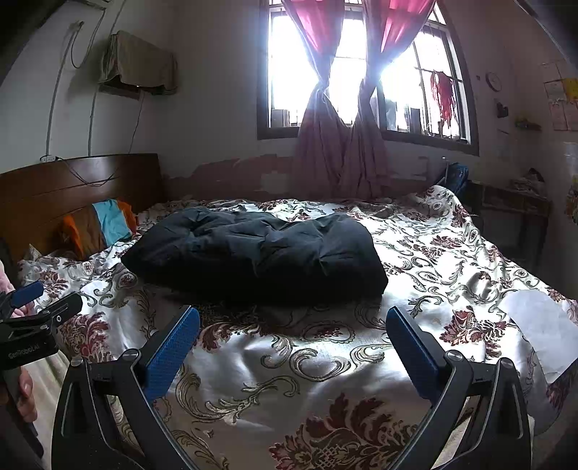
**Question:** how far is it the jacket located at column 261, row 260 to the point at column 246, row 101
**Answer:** ~150.2 centimetres.

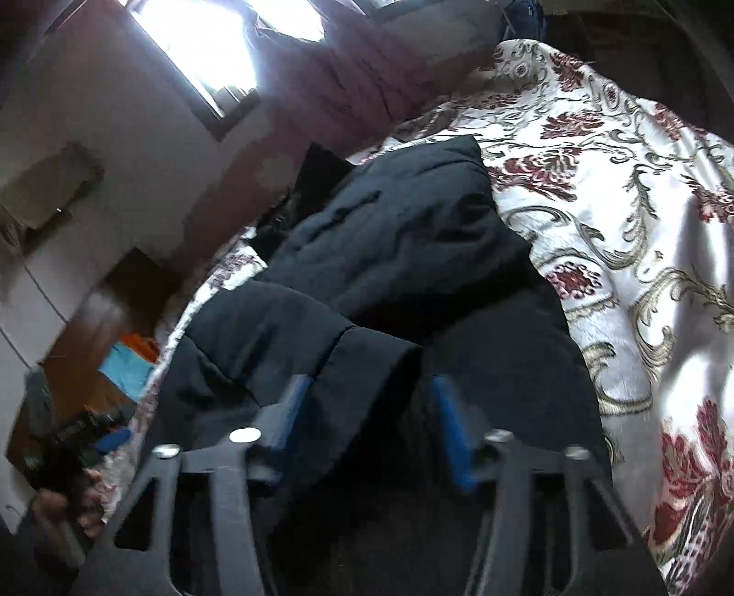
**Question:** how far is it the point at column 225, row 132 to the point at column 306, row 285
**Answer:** ~129.5 centimetres.

